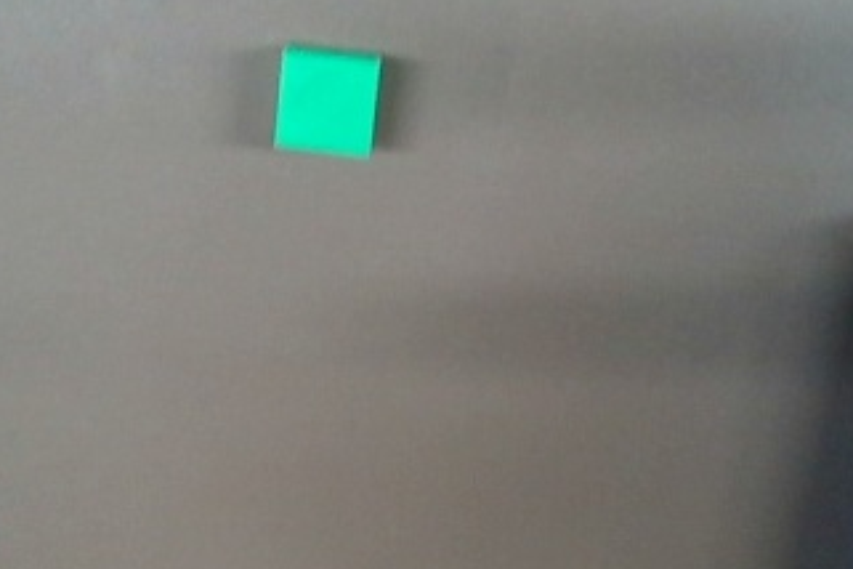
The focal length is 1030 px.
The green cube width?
approx. 34mm
